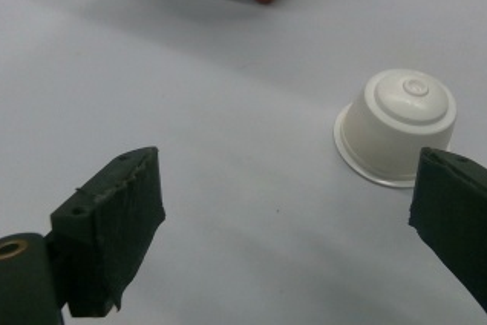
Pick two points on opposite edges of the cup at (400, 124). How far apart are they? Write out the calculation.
Actual size: about 5.0 cm
Opposite edges: (357, 173), (438, 81)
Size in the image = sqrt((438 - 357)^2 + (173 - 81)^2) = 123 px
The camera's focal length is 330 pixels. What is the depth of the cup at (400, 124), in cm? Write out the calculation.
Depth = focal length * actual size / size in the image = 330 * 5.0 / 123 = 13.4 cm
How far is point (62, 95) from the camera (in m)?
0.180
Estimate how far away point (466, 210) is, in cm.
7.4
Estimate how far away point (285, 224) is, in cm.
13.7
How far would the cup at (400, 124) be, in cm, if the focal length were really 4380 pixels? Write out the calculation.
Depth = focal length * actual size / size in the image = 4380 * 5.0 / 123 = 178.0 cm
